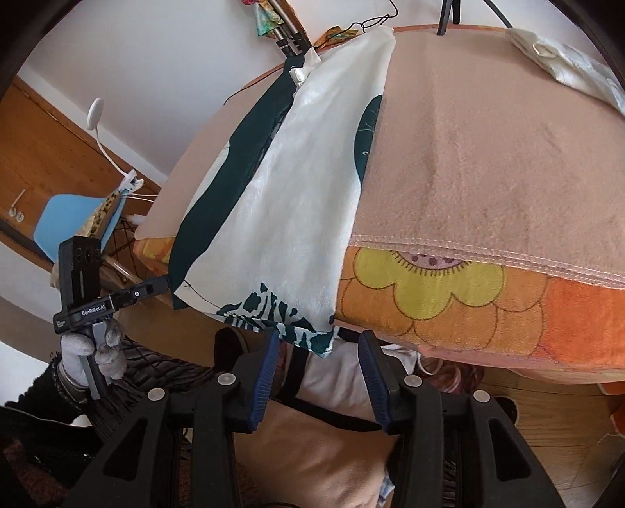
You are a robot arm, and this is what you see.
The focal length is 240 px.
Give me the range from the camera to point 472,241. Answer in cm. A rough figure will do. Leave out the unit.
11

Can you tell how far point 518,324 is from the camera, in cm? A rough figure will do. Leave out the unit.
9

I'm wondering how far point 518,324 is from point 291,447. Answer in cm. A rough figure will do. Leave out the unit.
39

